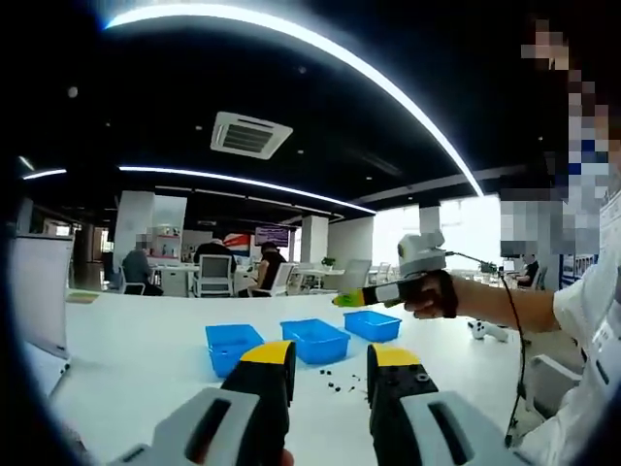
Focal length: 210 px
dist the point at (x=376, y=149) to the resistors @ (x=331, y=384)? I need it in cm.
approximately 320.3 cm
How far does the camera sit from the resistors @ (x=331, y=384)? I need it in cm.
approximately 31.7 cm
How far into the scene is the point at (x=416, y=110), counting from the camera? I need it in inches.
approximately 62.8 in
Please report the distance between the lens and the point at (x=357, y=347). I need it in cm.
approximately 51.1 cm
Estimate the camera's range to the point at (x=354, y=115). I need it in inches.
approximately 81.4 in
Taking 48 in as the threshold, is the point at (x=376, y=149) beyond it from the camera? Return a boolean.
true
